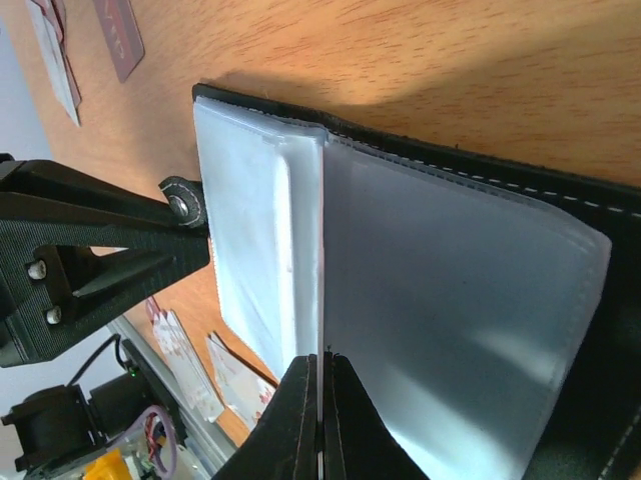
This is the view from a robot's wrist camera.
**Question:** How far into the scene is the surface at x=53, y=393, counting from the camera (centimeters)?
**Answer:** 43.5

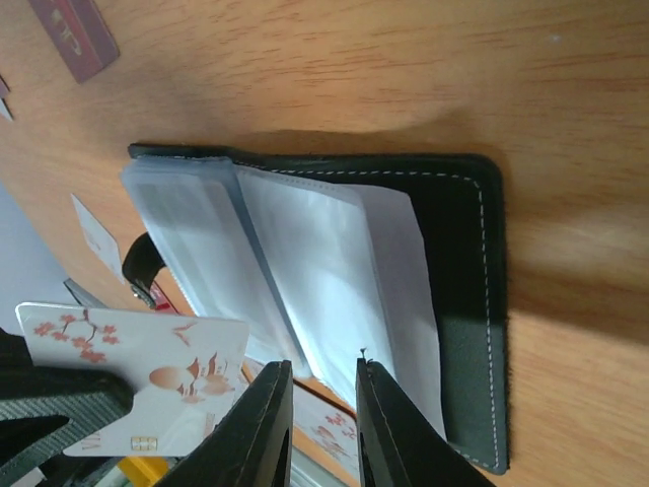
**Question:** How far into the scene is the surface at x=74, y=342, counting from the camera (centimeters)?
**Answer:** 10.0

